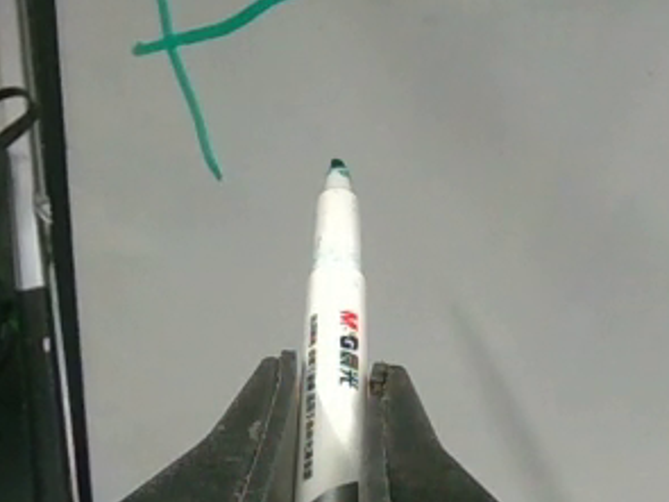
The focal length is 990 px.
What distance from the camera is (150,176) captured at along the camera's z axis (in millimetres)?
253

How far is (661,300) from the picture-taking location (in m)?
0.224

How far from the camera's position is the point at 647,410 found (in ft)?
0.798

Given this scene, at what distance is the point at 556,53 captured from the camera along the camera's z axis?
20.0cm

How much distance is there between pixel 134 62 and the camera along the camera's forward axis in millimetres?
235

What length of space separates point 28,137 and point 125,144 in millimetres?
244

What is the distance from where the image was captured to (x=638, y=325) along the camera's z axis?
0.230m

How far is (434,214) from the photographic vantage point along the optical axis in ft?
0.761

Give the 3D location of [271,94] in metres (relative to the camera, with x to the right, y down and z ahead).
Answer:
(-0.014, -0.036, 0.228)

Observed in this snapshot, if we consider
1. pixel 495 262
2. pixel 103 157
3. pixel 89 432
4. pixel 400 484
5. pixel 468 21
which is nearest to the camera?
pixel 400 484

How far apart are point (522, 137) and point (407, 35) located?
1.31 inches

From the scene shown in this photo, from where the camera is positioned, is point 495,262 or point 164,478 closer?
point 164,478

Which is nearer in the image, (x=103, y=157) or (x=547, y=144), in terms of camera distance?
(x=547, y=144)

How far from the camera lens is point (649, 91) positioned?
7.81 inches

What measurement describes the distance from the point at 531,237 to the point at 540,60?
4.3cm

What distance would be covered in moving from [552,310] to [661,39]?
72 millimetres

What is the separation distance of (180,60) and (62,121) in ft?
0.134

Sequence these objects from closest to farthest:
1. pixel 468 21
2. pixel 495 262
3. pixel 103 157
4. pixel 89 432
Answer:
1. pixel 468 21
2. pixel 495 262
3. pixel 103 157
4. pixel 89 432

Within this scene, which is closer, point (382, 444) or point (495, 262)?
point (382, 444)

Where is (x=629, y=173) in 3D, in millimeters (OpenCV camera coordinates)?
(64, -17, 210)

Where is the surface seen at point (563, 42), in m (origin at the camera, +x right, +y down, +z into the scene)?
(0.047, -0.042, 0.199)

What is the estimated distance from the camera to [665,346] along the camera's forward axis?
0.231 m

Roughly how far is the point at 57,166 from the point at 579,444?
0.510 feet
